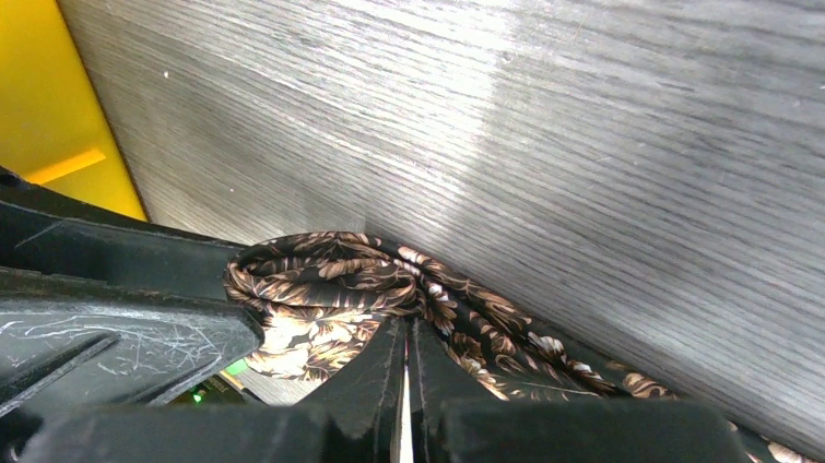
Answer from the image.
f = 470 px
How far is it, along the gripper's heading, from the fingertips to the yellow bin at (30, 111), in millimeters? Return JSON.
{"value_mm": 80}
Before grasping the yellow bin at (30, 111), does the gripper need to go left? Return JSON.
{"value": true}
